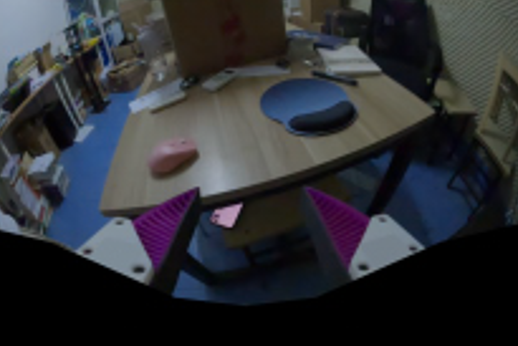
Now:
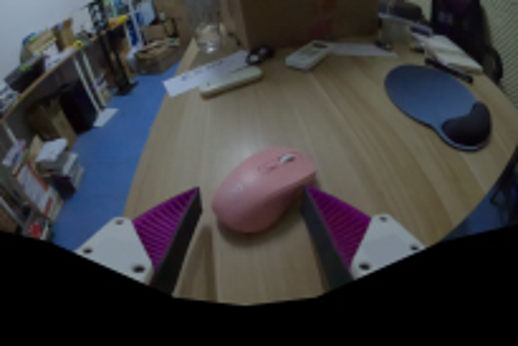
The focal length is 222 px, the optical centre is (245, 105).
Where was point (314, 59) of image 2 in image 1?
[220, 83]
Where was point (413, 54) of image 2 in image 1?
[306, 68]
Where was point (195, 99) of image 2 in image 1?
[146, 115]
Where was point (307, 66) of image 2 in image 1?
[214, 89]
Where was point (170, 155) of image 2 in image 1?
[131, 145]
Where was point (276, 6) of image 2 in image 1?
[199, 46]
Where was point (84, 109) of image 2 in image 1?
[65, 127]
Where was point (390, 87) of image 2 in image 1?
[266, 97]
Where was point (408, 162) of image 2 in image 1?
[251, 143]
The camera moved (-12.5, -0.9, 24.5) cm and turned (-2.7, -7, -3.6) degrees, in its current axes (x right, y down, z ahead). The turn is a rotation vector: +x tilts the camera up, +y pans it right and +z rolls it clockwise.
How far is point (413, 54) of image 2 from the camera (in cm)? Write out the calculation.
Match in image 1: (306, 68)
Lens distortion: too large to triangulate
Estimated depth ≈ 42.1 cm
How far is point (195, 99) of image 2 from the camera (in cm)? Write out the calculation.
Match in image 1: (146, 115)
Lens distortion: too large to triangulate
Estimated depth ≈ 39.5 cm
